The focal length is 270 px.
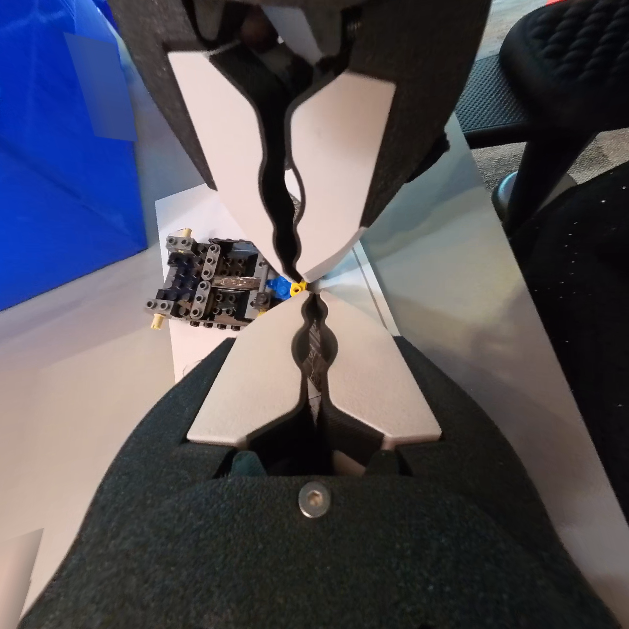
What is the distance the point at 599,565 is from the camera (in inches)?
3.96

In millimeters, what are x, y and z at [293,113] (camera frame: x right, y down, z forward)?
(-5, -54, 71)

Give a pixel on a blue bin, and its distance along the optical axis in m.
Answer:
(57, 165), 0.131 m

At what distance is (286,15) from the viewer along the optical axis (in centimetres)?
7.0

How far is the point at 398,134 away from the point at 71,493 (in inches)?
8.85

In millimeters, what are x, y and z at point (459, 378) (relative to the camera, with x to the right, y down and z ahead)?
(71, 31, 129)

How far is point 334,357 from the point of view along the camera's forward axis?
92 mm

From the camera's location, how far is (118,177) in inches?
7.23

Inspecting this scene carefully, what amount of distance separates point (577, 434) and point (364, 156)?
14.2 cm

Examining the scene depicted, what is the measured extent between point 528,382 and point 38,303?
0.310 meters

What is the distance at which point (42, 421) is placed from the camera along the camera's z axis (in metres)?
0.167

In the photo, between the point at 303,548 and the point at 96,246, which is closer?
the point at 303,548

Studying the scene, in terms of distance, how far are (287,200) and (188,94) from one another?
0.044m

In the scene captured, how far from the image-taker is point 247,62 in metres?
0.074

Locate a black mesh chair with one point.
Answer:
(578, 303)

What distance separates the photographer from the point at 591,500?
10.7 centimetres

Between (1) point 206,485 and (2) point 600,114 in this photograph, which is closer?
(1) point 206,485

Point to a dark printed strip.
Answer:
(313, 356)

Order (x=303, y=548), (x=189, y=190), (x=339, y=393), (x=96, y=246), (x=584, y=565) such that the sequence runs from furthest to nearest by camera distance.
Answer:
(x=189, y=190)
(x=96, y=246)
(x=584, y=565)
(x=339, y=393)
(x=303, y=548)

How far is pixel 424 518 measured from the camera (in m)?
0.047
